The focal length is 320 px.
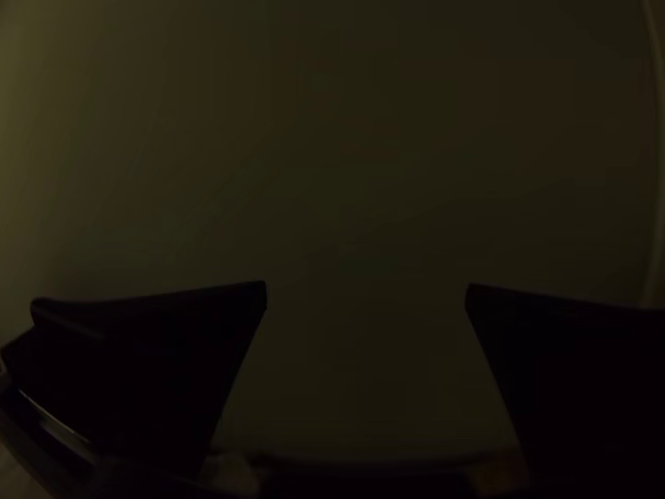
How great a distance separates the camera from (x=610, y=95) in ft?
0.942

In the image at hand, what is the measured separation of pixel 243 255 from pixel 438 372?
0.306 meters

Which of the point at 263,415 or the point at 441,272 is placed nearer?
the point at 441,272

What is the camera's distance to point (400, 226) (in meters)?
0.360

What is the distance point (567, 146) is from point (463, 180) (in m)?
0.165

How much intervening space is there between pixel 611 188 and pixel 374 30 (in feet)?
1.333

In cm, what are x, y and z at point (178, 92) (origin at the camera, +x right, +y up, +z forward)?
(-20.6, 19.4, 34.1)

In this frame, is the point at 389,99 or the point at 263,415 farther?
the point at 263,415

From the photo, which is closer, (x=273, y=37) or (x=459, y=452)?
(x=273, y=37)

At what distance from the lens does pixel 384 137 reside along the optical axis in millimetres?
336

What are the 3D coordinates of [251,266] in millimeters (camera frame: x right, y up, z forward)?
(-100, -22, 386)

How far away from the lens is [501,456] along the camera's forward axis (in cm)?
44.8

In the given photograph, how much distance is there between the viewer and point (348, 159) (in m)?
0.345

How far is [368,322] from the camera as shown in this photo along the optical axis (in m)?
0.393

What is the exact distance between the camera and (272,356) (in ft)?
1.367

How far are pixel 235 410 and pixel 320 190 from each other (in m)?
0.373

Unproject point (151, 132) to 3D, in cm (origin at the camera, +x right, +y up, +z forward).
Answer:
(-25.0, 14.7, 35.6)

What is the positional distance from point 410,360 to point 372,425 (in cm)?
13.7

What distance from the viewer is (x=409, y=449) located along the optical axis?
45.2 centimetres

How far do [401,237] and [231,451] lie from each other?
482 mm

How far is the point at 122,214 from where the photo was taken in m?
0.388
